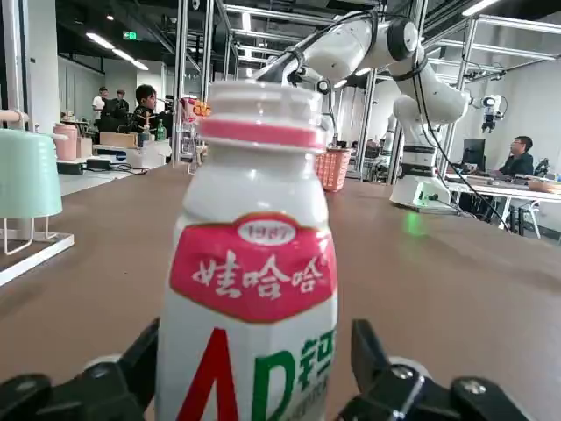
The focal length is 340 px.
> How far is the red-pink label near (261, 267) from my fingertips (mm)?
73
